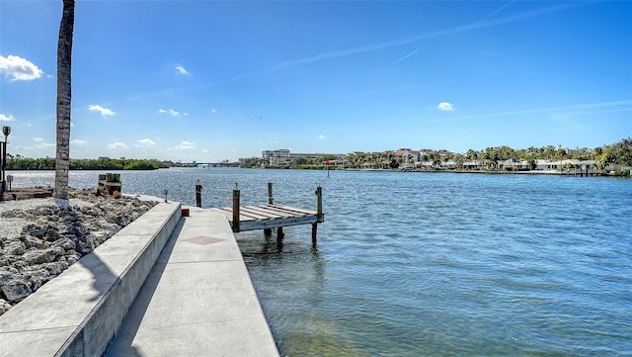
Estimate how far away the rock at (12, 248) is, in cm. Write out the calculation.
Endpoints: (2, 248), (26, 248)
Physical size ≈ 32.8 cm
Size in the image = 26 − 2 = 24 px
Focal length ≈ 380 px
Depth = focal length × physical size / size in the image = 380 × 32.8 / 24 = 519.3 cm
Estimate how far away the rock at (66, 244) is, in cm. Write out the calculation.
Endpoints: (54, 243), (76, 245)
Physical size ≈ 34.5 cm
Size in the image = √((76 − 54)² + (245 − 243)²) = 22 px
Depth = focal length × physical size / size in the image = 380 × 34.5 / 22 = 595.9 cm
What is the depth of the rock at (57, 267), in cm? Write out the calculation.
Endpoints: (48, 271), (67, 261)
Physical size ≈ 27.6 cm
Size in the image = √((67 − 48)² + (271 − 261)²) = 21 px
Depth = focal length × physical size / size in the image = 380 × 27.6 / 21 = 499.4 cm
